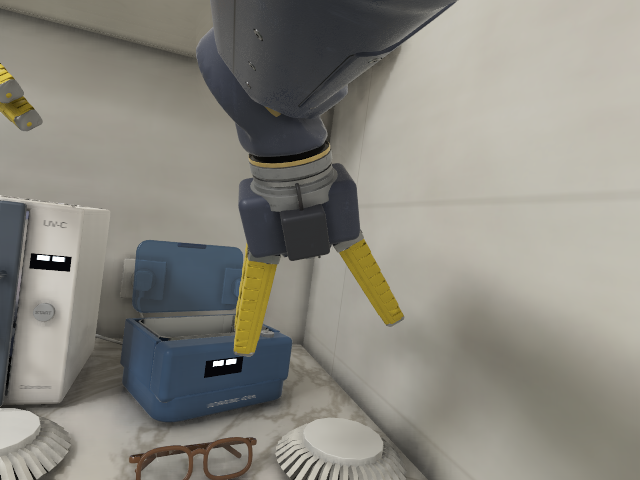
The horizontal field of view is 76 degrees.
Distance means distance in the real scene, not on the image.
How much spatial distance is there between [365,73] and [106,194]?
0.593 m

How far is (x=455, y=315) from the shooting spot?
1.620 feet

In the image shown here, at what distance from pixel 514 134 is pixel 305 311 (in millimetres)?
684

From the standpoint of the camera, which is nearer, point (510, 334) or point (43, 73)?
point (510, 334)

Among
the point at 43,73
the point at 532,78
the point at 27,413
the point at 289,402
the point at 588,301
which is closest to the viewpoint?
the point at 588,301

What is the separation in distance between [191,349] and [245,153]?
519mm

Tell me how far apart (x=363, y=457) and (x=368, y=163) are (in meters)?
0.505

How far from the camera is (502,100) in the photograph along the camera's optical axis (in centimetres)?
46.2

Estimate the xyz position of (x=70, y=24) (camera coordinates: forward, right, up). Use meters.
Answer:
(0.801, -0.489, 0.423)

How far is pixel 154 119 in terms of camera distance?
0.870m

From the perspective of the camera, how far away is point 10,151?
78.9 centimetres

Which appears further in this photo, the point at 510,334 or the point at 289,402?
the point at 289,402

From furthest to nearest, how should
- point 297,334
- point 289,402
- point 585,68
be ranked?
point 297,334
point 289,402
point 585,68

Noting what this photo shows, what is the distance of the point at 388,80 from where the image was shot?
73.9cm

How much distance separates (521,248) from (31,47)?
93.2 centimetres

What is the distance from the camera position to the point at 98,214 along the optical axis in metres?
0.642

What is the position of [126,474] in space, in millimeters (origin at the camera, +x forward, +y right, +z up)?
(430, -204, -247)

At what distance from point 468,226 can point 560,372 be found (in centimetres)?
19.1

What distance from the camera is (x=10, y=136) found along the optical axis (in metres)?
0.788

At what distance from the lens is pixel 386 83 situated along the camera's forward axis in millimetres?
746

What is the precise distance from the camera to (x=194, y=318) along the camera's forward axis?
28.07 inches

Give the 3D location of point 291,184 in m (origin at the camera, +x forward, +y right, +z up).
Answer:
(0.292, -0.020, 0.040)

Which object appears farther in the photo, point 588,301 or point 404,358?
point 404,358
